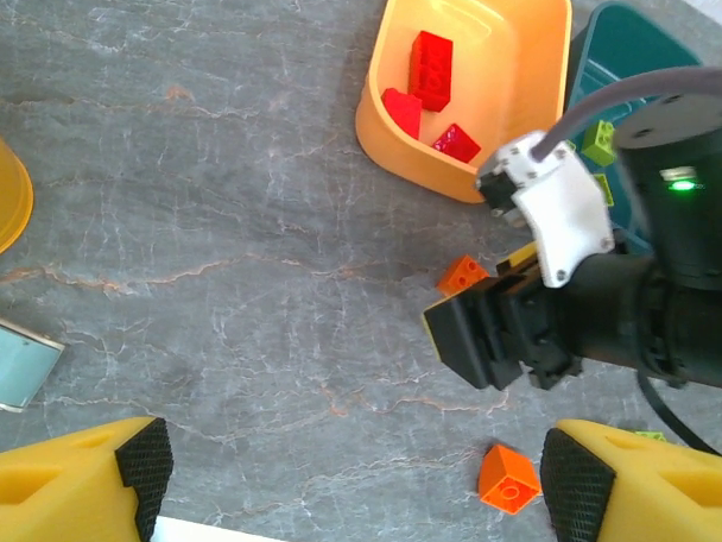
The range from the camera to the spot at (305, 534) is 30.2cm.
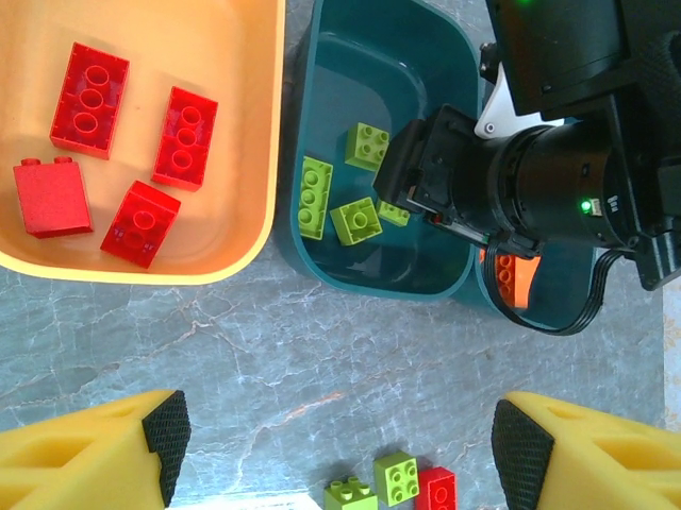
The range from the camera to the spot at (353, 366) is 35.9cm.
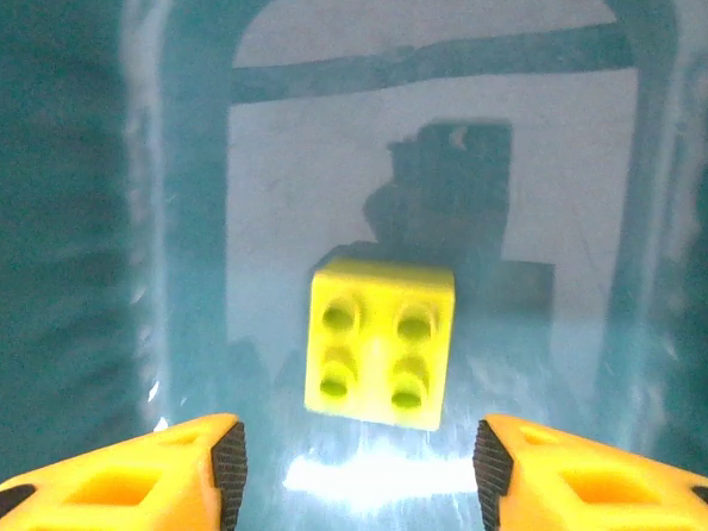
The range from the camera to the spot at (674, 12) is 9.4cm.
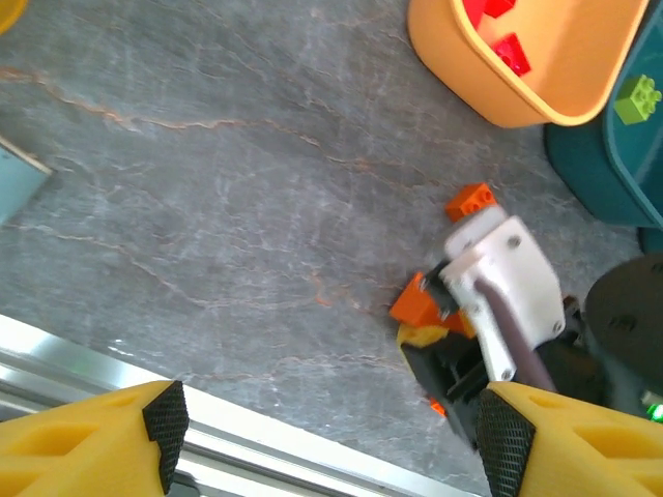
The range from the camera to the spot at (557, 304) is 20.2cm.
